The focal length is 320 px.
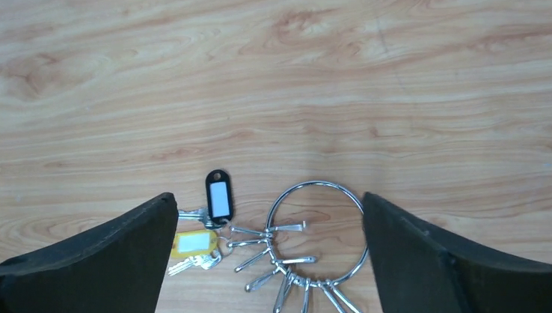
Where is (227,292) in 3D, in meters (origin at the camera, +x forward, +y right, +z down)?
(0.267, -0.041, 0.114)

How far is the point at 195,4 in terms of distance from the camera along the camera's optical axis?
1.069 ft

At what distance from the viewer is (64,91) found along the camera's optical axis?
0.349 meters

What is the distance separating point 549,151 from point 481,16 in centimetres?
11.5

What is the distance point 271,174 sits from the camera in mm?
276

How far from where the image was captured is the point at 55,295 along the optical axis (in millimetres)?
65

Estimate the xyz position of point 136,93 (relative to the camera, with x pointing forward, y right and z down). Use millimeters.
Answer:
(325, -142, -64)

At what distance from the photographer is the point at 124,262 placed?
0.096 meters

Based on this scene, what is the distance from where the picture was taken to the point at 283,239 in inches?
10.37

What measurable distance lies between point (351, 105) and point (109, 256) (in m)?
0.223

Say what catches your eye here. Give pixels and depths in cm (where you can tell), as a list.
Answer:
- keyring (317,182)
- black-tagged key (218,196): 27.7 cm
- yellow-tagged key (194,242): 27.8 cm

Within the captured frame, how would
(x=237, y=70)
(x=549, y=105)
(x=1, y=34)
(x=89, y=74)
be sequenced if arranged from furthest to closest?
(x=1, y=34), (x=89, y=74), (x=237, y=70), (x=549, y=105)

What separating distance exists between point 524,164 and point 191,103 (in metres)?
0.276

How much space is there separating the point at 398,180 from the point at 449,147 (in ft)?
0.149

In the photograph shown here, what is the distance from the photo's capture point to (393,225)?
109mm

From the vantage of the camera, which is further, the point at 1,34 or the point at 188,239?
the point at 1,34

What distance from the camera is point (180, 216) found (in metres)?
0.288

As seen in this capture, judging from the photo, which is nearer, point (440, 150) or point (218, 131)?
point (440, 150)
